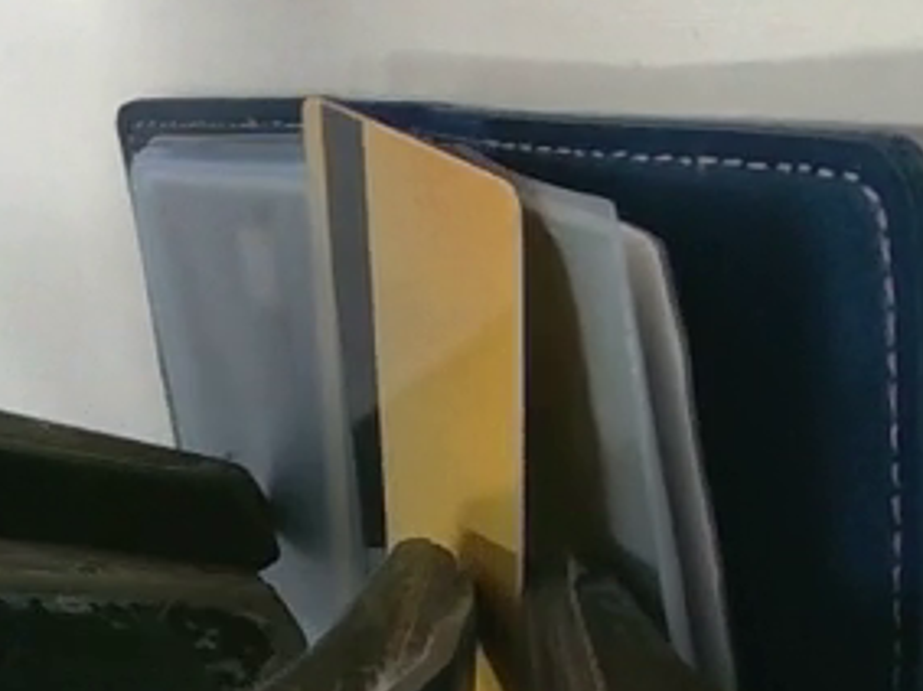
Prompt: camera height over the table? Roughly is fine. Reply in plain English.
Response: It's 10 cm up.

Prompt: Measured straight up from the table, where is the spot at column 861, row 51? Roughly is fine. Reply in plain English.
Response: Its height is 0 cm.

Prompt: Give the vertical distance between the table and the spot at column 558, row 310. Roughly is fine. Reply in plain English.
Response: It's 2 cm up.

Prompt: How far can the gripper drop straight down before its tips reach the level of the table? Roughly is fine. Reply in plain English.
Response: I'd estimate 2 cm.

